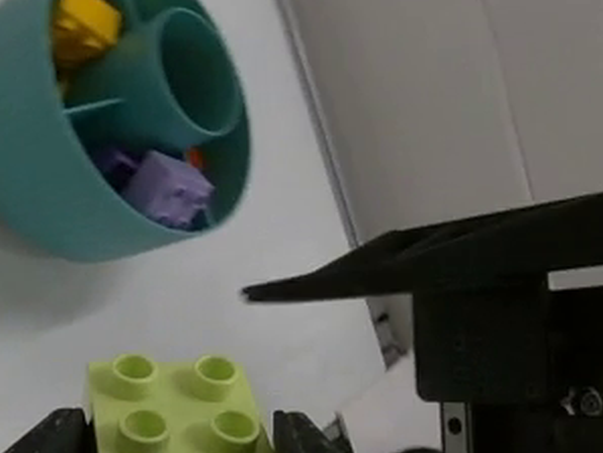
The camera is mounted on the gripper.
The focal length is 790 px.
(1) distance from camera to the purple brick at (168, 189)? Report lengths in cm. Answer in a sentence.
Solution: From the lens, the purple brick at (168, 189) is about 37.0 centimetres away.
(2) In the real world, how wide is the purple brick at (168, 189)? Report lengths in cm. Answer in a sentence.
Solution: The real-world width of the purple brick at (168, 189) is close to 3.8 centimetres.
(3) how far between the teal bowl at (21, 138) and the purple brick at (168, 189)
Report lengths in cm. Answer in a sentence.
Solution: In the real scene, the teal bowl at (21, 138) and the purple brick at (168, 189) are separated by 7.0 centimetres, point to point.
